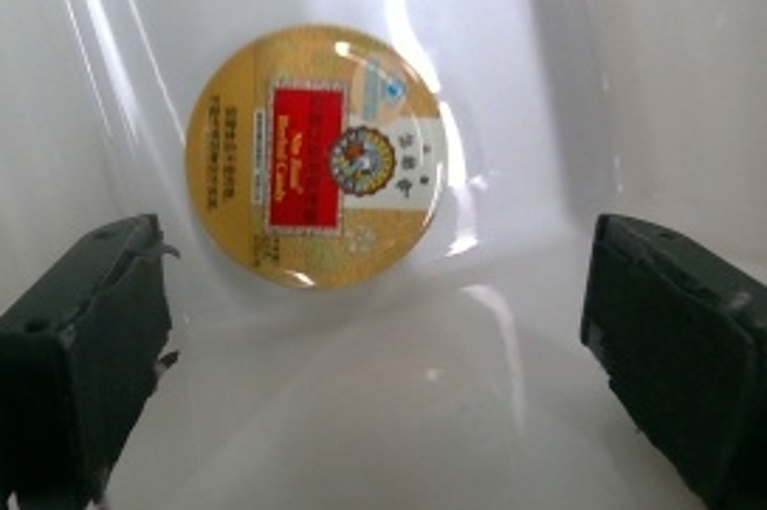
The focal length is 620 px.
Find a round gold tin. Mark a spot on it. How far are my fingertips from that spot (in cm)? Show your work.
Where the fingertips would meet: at (374, 255), depth ≈ 11.2 cm
Round gold tin: at (320, 159), depth ≈ 15.6 cm
Ahead = object depth - fingertip depth = 15.6 - 11.2 = 4.4 cm
Right of the fingertips ≈ -1.0 cm
Down from the fingertips ≈ -2.2 cm
Total distance = √(ahead² + right² + down²) = √(4.4² + (-1.0)² + (-2.2)²) = 5.0 cm
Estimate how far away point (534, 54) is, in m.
0.184
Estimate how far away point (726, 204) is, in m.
0.194
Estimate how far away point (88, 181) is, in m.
0.182
